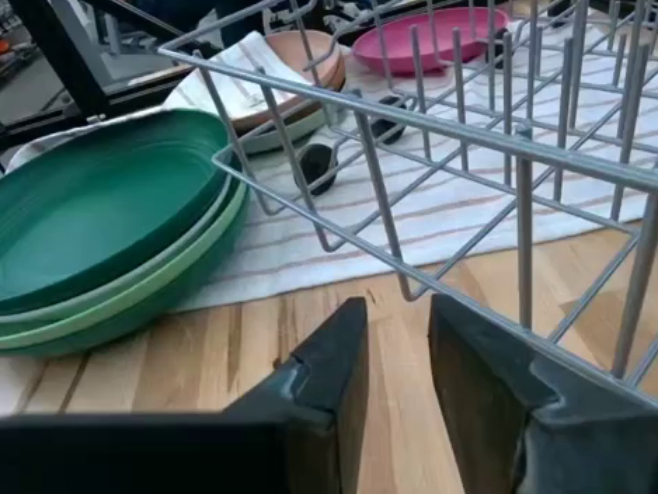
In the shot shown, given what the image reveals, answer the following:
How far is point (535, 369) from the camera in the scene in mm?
67

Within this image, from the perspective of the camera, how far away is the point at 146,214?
41.7cm

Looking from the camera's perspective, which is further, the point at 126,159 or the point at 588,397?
the point at 126,159

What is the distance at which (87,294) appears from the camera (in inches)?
11.62

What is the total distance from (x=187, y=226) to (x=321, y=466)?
0.947 ft

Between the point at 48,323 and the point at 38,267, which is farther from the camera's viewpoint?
the point at 38,267

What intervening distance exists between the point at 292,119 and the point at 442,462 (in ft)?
1.161

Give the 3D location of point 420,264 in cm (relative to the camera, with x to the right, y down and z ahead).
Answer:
(6.0, 1.1, 29.5)

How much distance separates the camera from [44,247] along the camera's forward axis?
0.414 meters

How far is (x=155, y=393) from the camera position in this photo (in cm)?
27.5

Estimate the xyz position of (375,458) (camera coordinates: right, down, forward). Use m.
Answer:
(0.022, 0.099, 0.212)

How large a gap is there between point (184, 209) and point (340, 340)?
0.263m

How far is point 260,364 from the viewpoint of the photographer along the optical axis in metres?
0.270

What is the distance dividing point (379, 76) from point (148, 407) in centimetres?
43.5

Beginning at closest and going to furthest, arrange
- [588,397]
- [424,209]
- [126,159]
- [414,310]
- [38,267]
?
[588,397], [414,310], [424,209], [38,267], [126,159]

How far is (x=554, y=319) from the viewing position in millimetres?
238

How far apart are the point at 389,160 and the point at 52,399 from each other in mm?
299

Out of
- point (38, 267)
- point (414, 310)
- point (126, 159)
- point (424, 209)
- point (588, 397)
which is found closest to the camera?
point (588, 397)

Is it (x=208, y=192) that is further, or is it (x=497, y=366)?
(x=208, y=192)

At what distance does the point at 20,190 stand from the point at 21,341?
0.239 m

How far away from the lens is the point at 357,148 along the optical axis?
16.64 inches

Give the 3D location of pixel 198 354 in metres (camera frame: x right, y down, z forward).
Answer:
(-0.081, 0.067, 0.288)

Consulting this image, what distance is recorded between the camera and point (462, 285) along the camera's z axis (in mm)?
273
